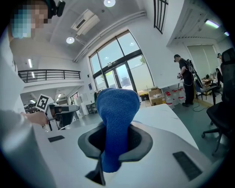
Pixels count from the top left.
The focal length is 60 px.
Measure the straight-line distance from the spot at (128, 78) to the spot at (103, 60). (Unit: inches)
approximately 82.8 inches

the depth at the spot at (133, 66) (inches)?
approximately 104.8 inches

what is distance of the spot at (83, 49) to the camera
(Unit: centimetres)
approximately 305.7 centimetres

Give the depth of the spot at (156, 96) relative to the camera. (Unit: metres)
approximately 1.655 metres

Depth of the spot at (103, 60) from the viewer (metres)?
approximately 3.346 metres

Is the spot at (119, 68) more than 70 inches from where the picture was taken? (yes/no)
yes

